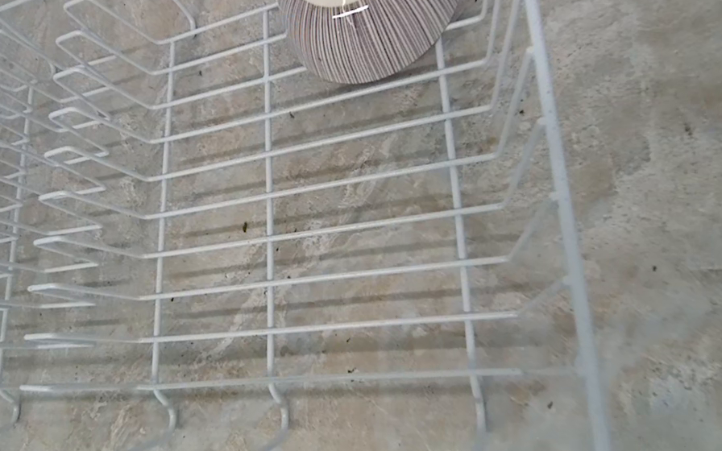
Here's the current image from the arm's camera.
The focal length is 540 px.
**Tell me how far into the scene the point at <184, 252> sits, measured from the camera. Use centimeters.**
36.6 centimeters

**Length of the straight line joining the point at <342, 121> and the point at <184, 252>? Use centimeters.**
13.8 centimeters

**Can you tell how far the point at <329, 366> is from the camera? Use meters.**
0.318 meters

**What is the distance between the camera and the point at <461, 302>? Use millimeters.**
301 millimeters

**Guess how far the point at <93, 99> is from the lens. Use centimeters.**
43.3 centimeters

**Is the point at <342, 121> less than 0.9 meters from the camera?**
yes

